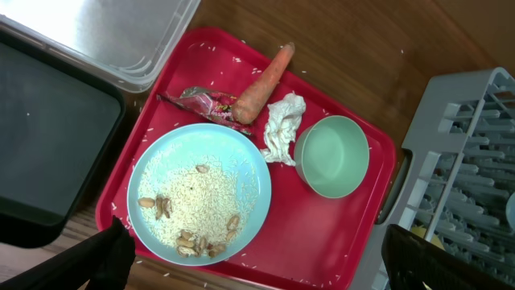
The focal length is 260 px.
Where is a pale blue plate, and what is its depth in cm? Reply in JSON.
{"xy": [197, 140], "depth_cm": 34.2}
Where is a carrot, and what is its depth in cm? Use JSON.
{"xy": [251, 101], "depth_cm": 33.7}
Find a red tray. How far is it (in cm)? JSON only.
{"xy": [304, 249], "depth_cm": 41.5}
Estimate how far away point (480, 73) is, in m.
0.416
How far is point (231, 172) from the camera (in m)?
0.360
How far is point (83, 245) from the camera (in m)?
0.074
